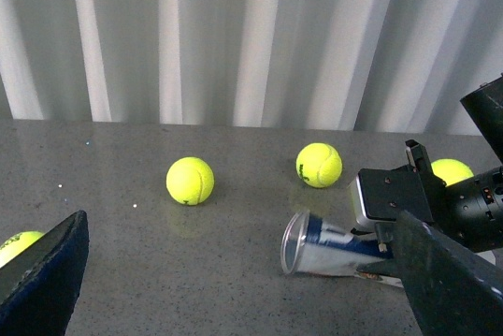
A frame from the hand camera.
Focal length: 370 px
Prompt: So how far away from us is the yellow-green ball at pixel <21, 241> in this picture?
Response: Approximately 38.2 cm.

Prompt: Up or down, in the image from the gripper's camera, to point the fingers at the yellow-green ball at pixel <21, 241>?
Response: Down.

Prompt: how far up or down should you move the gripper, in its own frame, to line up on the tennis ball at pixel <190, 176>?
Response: Down by 21.5 cm.

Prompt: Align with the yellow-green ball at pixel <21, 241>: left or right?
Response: Left.

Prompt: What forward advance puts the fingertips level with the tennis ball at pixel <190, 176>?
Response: Approximately 34.1 cm.

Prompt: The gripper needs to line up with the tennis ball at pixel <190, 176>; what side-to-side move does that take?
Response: Left by 2.6 cm.

